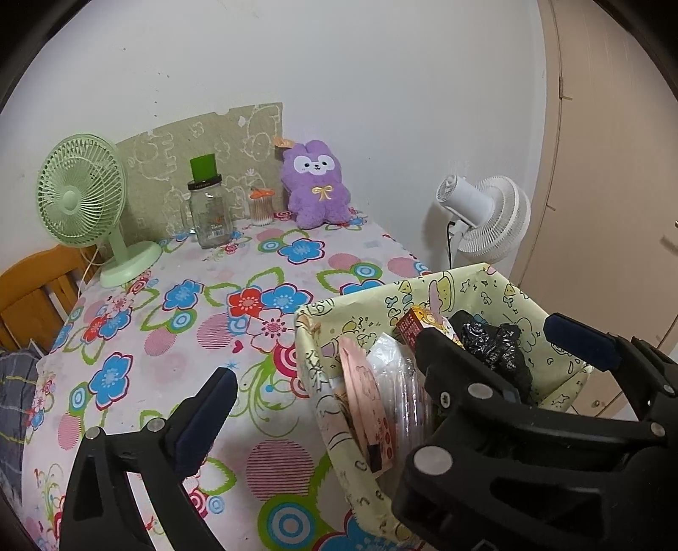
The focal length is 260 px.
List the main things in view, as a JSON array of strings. ["green fan", "white fan", "glass jar with green lid", "small container with orange top", "purple plush toy", "table with floral cover", "patterned yellow bin", "pink packet", "clear plastic packaging", "black plastic bag", "wooden chair", "door", "black gripper"]
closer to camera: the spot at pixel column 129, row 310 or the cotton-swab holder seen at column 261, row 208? The spot at pixel column 129, row 310.
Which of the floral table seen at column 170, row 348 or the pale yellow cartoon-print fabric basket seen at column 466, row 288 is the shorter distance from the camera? The pale yellow cartoon-print fabric basket.
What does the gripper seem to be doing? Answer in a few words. Reaching into or over a storage bin
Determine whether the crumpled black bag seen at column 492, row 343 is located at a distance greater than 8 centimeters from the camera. Yes.
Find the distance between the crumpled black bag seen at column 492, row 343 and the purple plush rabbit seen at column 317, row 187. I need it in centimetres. Around 44.7 centimeters.
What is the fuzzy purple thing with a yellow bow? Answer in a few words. A plush toy
